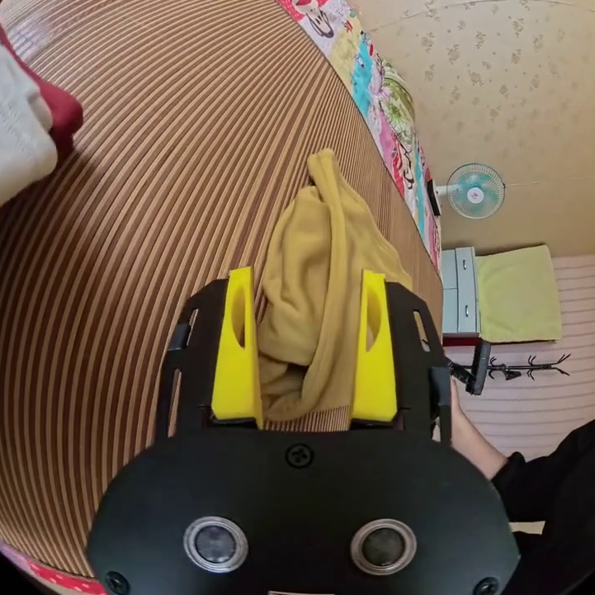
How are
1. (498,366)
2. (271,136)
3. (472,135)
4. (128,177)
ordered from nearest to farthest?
(128,177)
(271,136)
(472,135)
(498,366)

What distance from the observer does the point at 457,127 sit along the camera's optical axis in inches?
41.39

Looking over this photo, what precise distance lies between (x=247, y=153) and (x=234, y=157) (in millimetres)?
21

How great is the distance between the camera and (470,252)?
2152mm

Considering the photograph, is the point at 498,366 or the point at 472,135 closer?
the point at 472,135

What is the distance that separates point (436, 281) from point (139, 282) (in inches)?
58.10

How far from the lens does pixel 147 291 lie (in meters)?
0.17

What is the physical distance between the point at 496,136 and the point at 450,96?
1.595 feet

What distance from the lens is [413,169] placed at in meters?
0.97

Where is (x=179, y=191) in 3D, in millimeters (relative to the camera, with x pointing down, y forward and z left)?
(-93, 183, 109)

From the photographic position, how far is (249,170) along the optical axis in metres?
0.24

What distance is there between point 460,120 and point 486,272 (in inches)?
72.27

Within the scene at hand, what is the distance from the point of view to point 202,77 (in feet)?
0.58

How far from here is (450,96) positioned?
2.832 ft

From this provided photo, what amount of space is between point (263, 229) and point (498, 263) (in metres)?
2.99

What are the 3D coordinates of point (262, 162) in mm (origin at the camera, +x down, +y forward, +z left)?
(-163, 251, 46)

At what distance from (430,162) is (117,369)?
6.658 ft

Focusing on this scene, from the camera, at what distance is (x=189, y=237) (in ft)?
0.64

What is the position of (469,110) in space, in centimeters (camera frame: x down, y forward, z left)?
(-116.4, 89.4, -109.0)

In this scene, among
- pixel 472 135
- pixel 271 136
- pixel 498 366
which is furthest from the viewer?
pixel 498 366

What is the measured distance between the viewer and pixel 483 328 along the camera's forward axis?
2030mm

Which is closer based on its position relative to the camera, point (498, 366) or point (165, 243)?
point (165, 243)

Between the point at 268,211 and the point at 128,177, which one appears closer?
the point at 128,177
